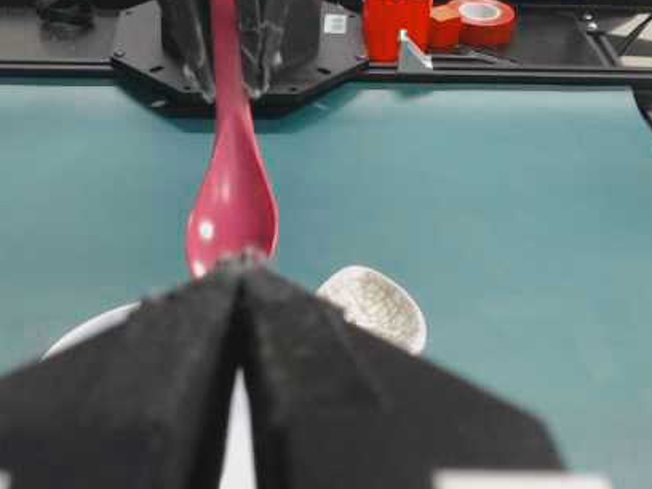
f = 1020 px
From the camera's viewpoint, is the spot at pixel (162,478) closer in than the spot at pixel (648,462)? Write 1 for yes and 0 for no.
1
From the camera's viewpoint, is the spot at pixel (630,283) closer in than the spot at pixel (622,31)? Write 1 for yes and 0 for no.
1
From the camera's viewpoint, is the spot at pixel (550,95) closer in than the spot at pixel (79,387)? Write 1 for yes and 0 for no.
0
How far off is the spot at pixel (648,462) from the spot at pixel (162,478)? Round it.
approx. 50 centimetres
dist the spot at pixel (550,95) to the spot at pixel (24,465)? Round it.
approx. 80 centimetres
